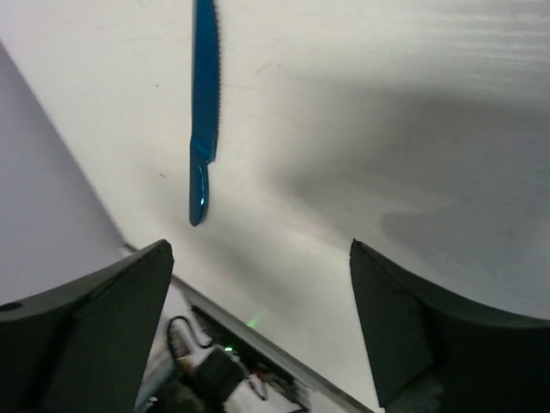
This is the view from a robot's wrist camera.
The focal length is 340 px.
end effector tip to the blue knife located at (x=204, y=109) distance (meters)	0.098
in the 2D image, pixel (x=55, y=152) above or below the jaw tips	above
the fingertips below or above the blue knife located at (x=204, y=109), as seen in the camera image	below
